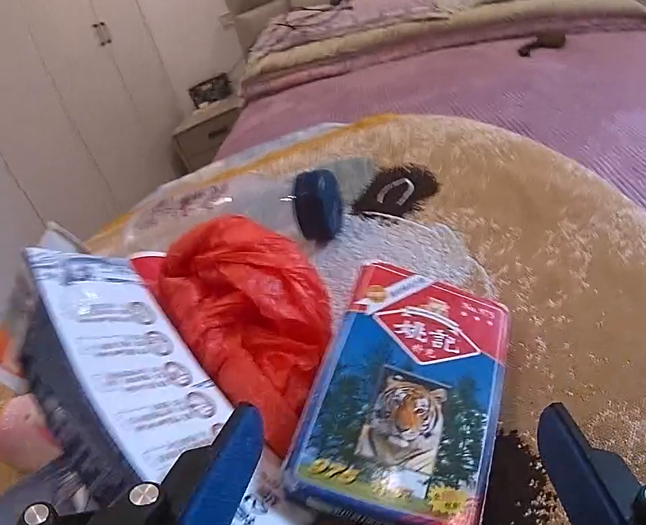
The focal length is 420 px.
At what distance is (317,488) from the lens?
0.318 ft

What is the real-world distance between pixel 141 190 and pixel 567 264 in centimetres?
187.4

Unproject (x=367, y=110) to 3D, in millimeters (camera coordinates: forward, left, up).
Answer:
(959, -95, 367)

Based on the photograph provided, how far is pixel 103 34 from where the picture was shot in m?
1.540

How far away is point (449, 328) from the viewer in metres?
0.134

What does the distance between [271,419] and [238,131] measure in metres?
1.195

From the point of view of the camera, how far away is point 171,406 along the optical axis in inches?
4.85

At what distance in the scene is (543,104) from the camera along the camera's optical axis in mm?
727

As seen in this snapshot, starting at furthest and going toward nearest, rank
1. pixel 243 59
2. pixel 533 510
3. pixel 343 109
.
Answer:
pixel 243 59, pixel 343 109, pixel 533 510

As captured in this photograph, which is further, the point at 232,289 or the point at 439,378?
the point at 232,289

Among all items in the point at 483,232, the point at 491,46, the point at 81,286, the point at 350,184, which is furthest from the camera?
the point at 491,46

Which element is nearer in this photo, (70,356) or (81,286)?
(70,356)

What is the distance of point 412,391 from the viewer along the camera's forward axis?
0.117 m

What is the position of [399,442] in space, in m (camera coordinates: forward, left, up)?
(0.106, -0.020, -0.049)

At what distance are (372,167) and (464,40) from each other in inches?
50.58

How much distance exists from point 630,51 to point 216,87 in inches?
76.12

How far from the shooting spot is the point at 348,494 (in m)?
0.096

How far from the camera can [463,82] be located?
0.943 m

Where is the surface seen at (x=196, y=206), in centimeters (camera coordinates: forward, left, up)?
(24.2, 7.7, 3.4)

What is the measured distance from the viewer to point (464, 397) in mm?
116

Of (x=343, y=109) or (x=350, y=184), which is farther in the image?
(x=343, y=109)

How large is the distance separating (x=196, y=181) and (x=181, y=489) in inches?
14.38

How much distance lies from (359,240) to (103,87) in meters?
1.824
